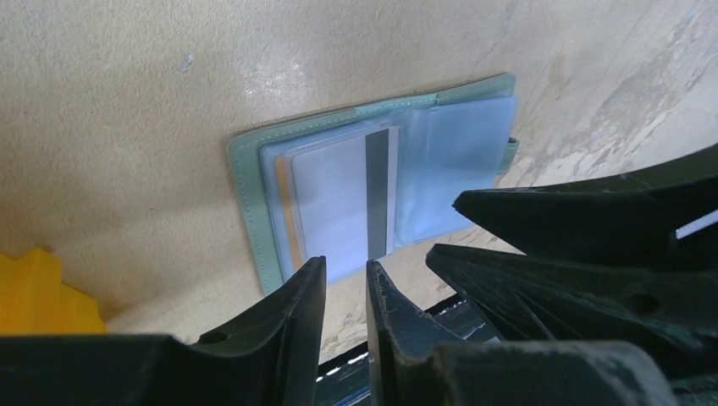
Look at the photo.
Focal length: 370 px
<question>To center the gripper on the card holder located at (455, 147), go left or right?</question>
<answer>Right.</answer>
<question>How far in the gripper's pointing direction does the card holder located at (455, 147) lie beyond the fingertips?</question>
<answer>7.4 centimeters.</answer>
